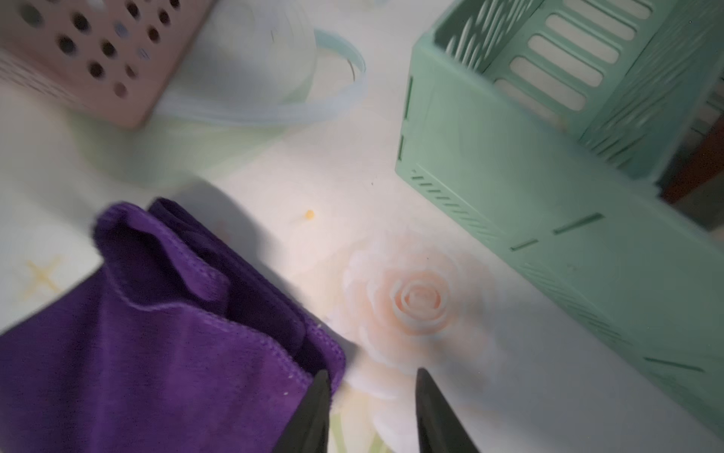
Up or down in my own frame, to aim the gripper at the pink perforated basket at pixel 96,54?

Up

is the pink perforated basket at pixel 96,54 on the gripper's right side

No

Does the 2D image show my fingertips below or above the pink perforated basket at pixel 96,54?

Below

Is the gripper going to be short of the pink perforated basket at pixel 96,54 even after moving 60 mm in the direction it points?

Yes

